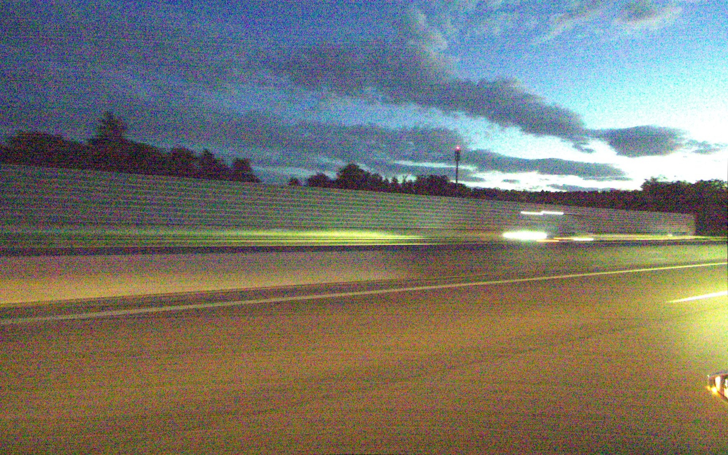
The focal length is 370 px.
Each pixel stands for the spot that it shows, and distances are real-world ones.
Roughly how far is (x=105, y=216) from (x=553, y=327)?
84.5 ft

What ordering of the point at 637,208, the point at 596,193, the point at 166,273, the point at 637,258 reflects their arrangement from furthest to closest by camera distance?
1. the point at 596,193
2. the point at 637,208
3. the point at 637,258
4. the point at 166,273

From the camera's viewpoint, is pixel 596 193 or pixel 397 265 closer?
pixel 397 265

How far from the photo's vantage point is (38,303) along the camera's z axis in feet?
21.6

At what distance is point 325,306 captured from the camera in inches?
283

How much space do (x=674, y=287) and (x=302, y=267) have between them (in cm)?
1015

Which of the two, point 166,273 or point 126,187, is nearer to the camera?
point 166,273

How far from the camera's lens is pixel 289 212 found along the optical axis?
2892 cm

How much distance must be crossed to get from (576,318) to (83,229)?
26077 mm

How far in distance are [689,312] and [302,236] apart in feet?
77.3

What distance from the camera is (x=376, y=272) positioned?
10170 millimetres

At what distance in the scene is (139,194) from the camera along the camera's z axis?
942 inches

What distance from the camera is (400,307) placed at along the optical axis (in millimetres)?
7186

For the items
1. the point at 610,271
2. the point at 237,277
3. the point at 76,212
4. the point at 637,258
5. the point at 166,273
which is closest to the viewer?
the point at 166,273

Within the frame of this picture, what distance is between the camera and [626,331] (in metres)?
5.71

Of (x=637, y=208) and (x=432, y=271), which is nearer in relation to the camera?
(x=432, y=271)

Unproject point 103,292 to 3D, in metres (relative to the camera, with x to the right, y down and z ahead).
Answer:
(-5.00, 1.13, 7.08)

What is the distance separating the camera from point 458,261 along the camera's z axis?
11769 millimetres

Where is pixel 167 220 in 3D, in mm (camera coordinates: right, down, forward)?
(-13190, -615, 24734)

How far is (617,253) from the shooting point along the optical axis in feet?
54.3

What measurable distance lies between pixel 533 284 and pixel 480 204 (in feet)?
97.7

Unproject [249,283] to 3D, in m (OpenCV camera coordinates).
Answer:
(-2.66, 1.16, 8.46)

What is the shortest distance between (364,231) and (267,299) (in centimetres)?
2435
